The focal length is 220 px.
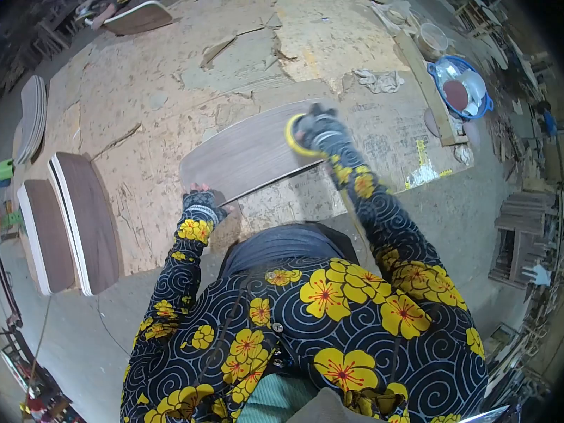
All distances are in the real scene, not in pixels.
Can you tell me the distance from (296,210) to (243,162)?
0.661ft

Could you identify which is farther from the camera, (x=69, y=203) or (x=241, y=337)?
(x=69, y=203)

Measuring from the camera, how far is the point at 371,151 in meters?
0.617

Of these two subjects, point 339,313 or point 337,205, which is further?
point 337,205

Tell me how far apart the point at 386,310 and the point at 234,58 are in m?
0.747

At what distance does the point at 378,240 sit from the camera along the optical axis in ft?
1.152

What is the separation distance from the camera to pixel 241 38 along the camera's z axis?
0.544m

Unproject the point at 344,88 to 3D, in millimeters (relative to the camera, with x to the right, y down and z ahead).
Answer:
(208, -394, 594)

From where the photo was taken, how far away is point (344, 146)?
40.1cm

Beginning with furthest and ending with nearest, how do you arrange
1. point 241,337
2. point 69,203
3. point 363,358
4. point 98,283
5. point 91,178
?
point 91,178 > point 98,283 > point 69,203 > point 241,337 > point 363,358

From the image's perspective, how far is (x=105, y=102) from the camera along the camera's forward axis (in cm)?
52.5

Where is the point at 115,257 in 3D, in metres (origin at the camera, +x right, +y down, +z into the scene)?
(-0.572, 0.153, 0.577)

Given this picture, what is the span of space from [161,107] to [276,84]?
1.222 ft

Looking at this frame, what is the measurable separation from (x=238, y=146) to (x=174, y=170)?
22.0 cm

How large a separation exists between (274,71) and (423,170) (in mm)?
594

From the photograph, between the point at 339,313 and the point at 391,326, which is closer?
the point at 391,326

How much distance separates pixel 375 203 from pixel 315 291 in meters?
0.203

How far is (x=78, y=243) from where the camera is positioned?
0.409 m

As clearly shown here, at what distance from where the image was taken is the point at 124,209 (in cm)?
57.9

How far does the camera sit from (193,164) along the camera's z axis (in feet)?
1.825

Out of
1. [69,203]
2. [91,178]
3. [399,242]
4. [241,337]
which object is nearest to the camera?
[241,337]

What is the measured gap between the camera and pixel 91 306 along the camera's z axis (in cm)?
131.8

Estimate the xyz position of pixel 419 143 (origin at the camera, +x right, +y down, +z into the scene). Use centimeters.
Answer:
(48.7, -24.0, 62.6)
